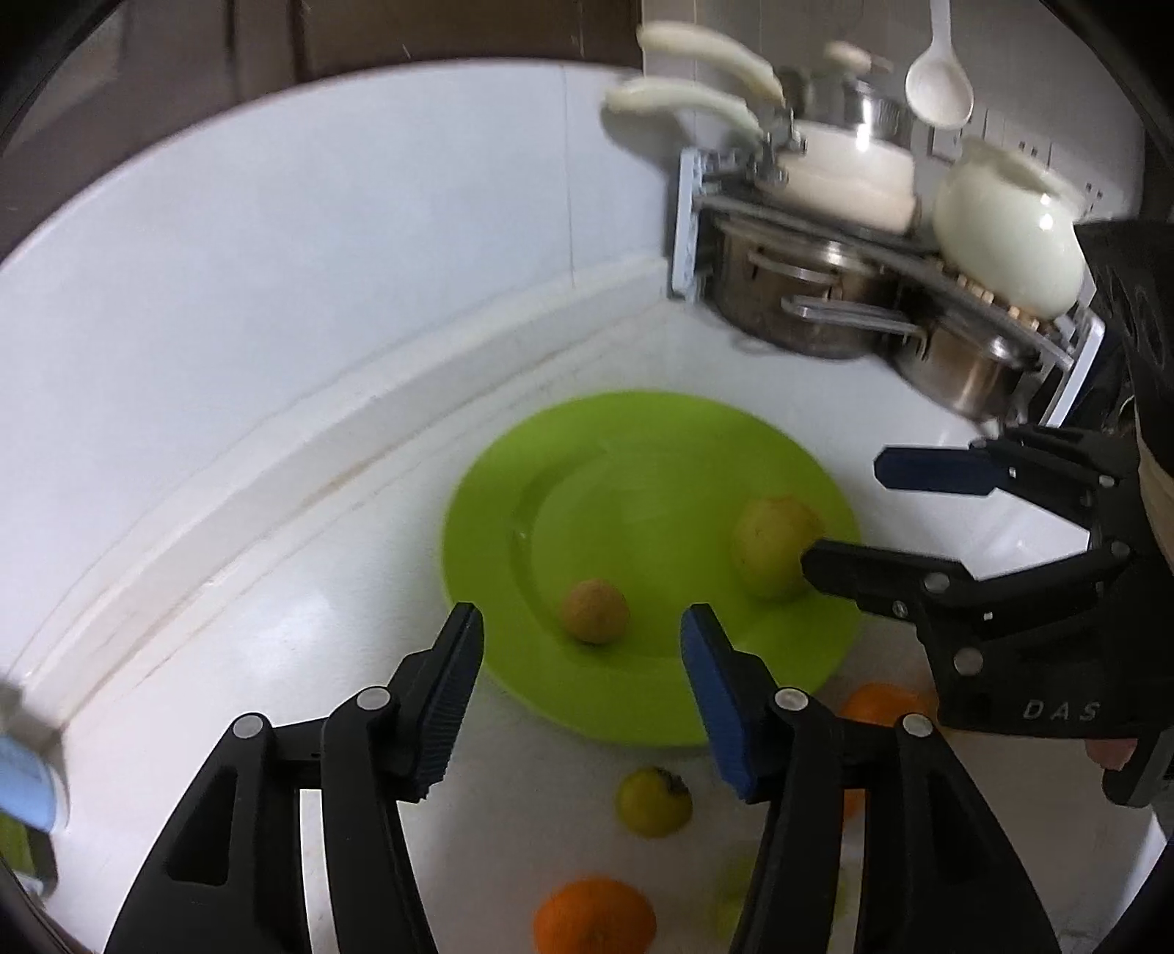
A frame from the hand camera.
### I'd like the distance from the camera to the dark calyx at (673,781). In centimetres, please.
Roughly 13.8 centimetres.

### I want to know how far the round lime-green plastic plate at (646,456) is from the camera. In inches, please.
Looks like 10.8 inches.

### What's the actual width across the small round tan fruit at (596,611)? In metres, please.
Roughly 0.030 metres.

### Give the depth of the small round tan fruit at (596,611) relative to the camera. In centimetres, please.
The depth is 18.1 centimetres.

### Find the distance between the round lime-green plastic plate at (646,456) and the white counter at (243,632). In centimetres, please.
Straight line: 26.7 centimetres.

